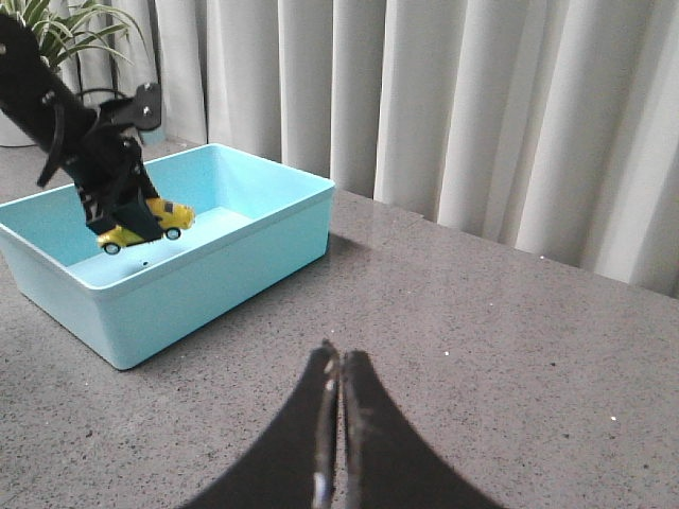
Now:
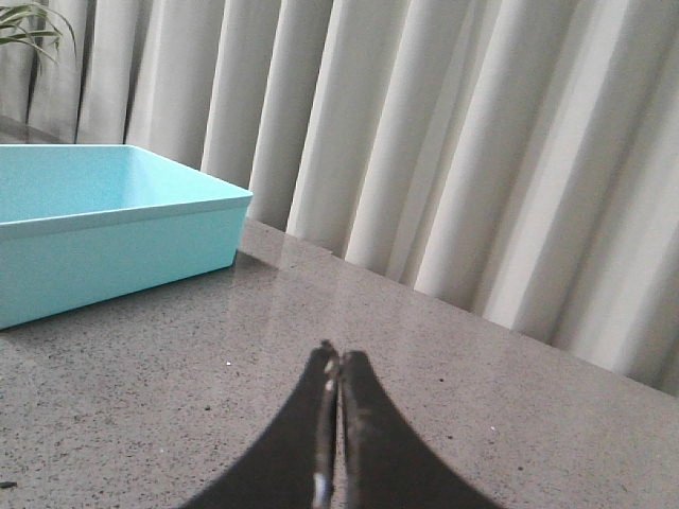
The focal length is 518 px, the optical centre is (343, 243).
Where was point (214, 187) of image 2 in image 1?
[297, 179]
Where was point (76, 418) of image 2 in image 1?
[210, 455]
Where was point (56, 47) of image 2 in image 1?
[127, 39]
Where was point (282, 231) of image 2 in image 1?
[371, 199]
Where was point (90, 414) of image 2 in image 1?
[221, 448]
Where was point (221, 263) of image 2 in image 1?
[315, 255]
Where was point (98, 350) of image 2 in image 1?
[218, 376]
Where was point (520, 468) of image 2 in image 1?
[645, 466]
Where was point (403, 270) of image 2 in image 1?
[502, 225]
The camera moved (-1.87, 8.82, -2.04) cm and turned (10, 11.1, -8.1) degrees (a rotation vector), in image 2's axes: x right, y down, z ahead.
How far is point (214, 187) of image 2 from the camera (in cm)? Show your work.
Same point in image 1: (297, 179)
Lens distortion: small
With the camera's turn undone = (297, 179) rotated by (-10, -11.1, 8.1) degrees = (197, 256)
Shift in y = 256 - 187 = 69 px
Pixels from centre = 256 - 243 = 13 px
Depth = (focal length · move down - pixels from centre · move ahead) / shift = (518 · 8.82 - 13 · (-2.04)) / 69 = (4568.76 - (-26.52)) / 69 = 4595.28 / 69 = 66.6 cm
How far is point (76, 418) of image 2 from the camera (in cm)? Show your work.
Same point in image 1: (210, 455)
Lens distortion: small
With the camera's turn undone = (210, 455) rotated by (-10, -11.1, 8.1) degrees = (35, 560)
Shift in y = 560 - 418 = 142 px
Pixels from centre = 560 - 243 = 317 px
Depth = (focal length · move down - pixels from centre · move ahead) / shift = (518 · 8.82 - 317 · (-2.04)) / 142 = (4568.76 - (-646.68)) / 142 = 5215.44 / 142 = 36.7 cm
